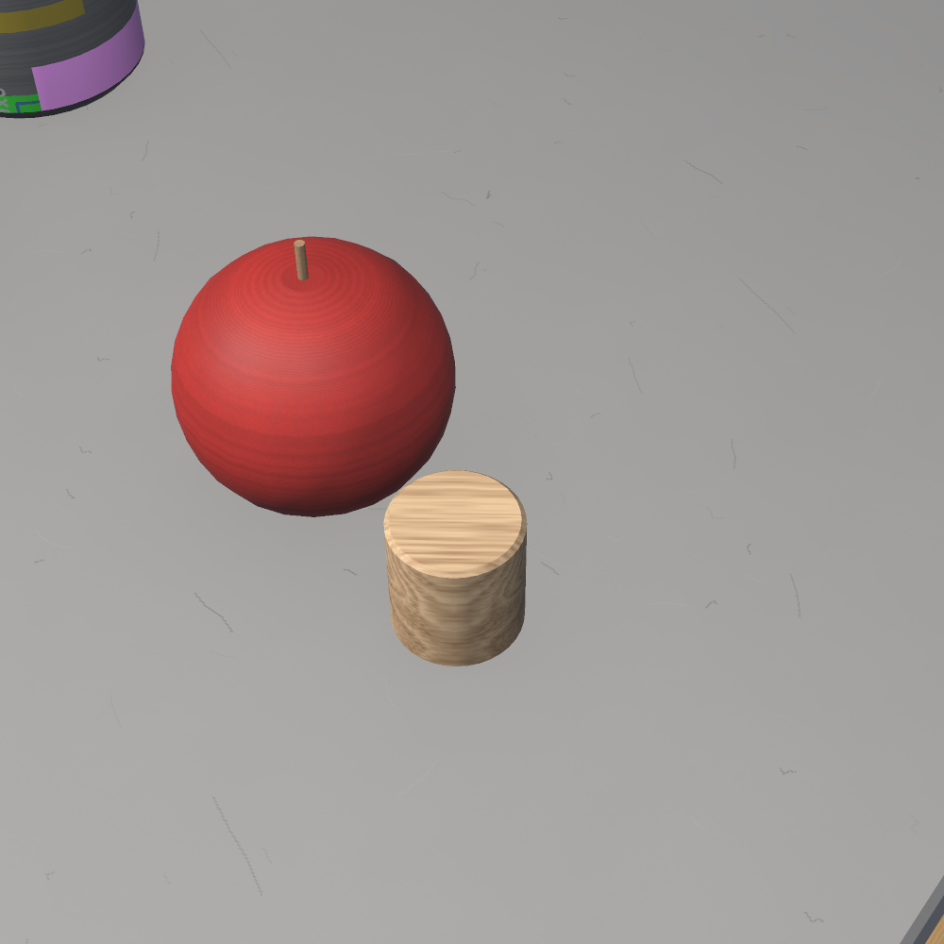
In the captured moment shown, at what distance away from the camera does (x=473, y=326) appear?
465 mm

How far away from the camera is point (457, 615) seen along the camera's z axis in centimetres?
36.7

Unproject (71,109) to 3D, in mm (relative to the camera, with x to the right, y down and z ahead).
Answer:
(-134, -121, 538)

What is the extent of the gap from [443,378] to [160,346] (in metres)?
0.11

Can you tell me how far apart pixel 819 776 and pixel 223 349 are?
167 millimetres

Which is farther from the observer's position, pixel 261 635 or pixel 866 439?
pixel 866 439

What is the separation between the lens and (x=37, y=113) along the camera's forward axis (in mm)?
532

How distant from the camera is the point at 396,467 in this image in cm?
38.8

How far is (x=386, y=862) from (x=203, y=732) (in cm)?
5.5

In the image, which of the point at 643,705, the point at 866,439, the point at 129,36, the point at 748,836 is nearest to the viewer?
the point at 748,836

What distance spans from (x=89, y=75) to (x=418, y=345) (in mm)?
212

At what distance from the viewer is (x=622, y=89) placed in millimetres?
545

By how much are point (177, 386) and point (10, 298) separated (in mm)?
112

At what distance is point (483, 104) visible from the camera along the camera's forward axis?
21.25 inches

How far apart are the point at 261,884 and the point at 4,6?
298 millimetres

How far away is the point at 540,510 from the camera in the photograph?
1.367ft

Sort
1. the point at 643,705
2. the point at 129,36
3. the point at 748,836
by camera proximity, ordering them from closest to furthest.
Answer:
the point at 748,836 < the point at 643,705 < the point at 129,36

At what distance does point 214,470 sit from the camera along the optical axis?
1.285 ft

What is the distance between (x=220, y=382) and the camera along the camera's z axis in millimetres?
375

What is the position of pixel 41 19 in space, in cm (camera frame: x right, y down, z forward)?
(-13.6, -14.2, 50.8)

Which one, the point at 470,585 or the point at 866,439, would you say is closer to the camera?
the point at 470,585

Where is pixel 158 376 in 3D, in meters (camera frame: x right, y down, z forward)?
(-0.088, -0.027, 0.452)
